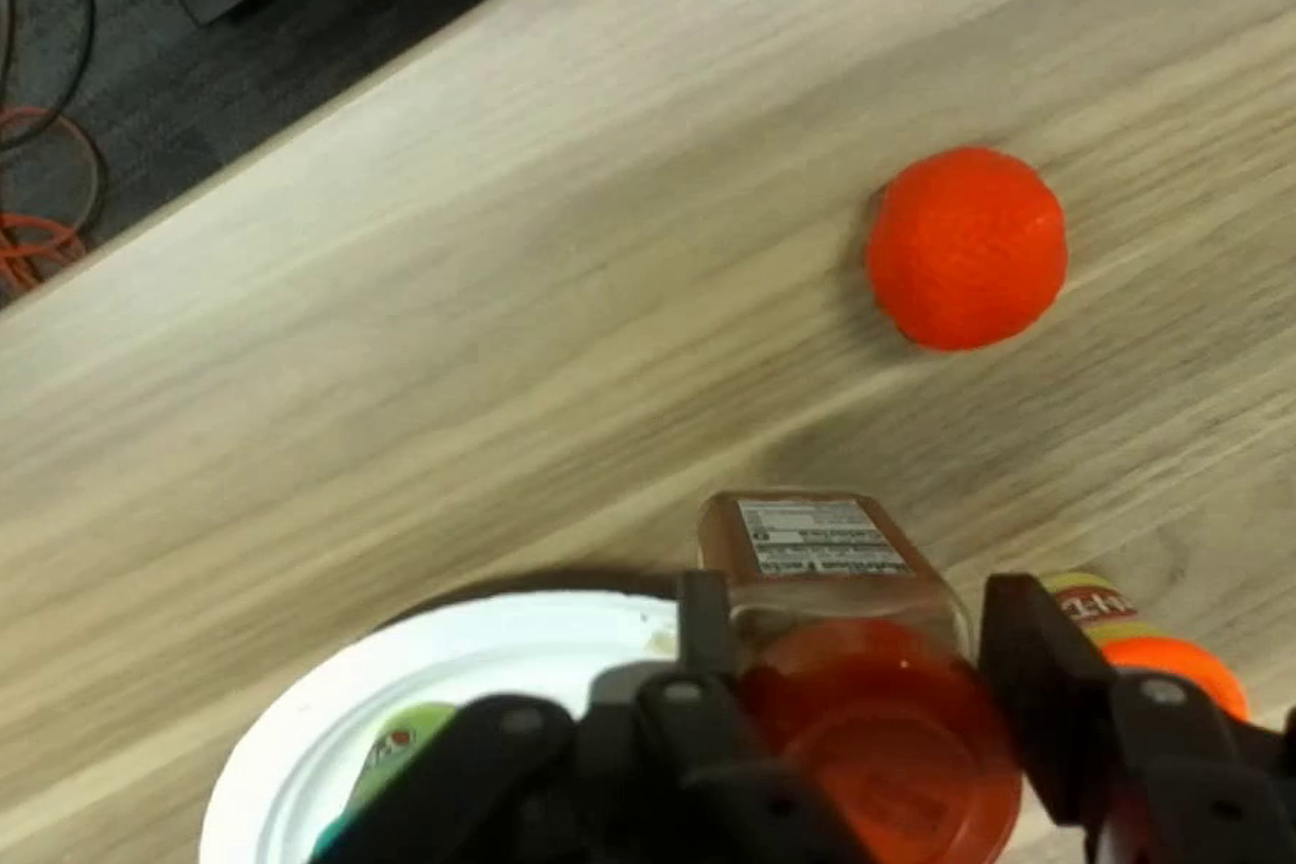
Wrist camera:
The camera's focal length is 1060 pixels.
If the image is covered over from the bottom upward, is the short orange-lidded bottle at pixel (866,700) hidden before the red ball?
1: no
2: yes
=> 2
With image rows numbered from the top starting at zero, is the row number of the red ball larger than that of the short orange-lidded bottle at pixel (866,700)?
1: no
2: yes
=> 1
